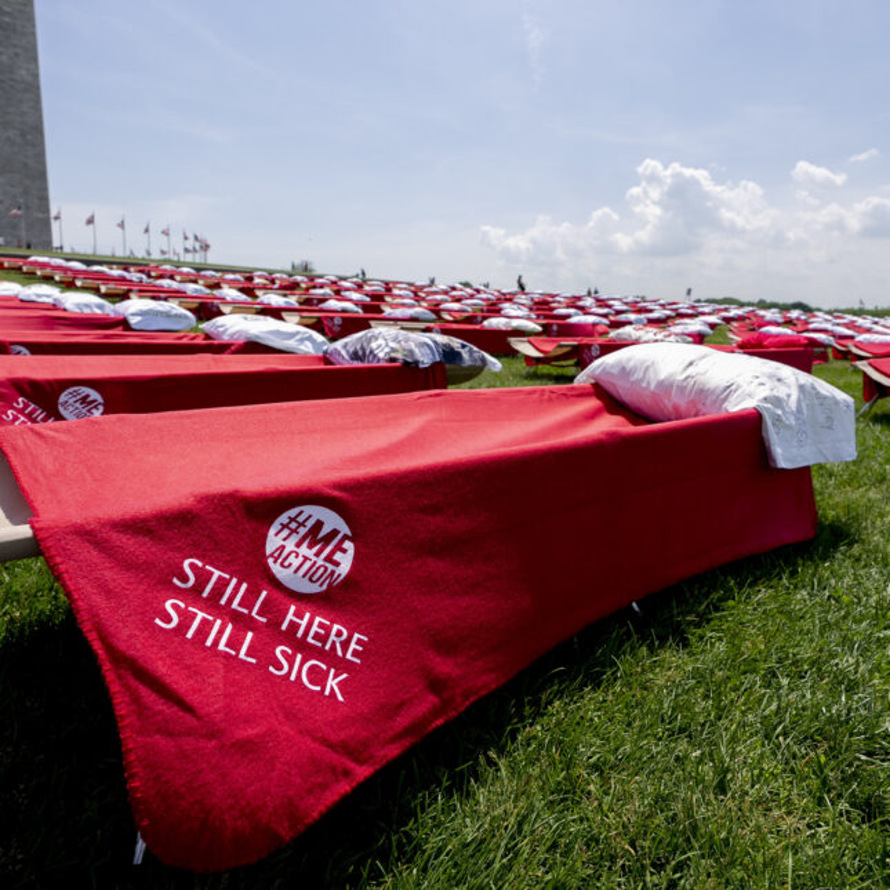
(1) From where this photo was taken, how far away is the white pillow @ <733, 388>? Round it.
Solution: 159 cm
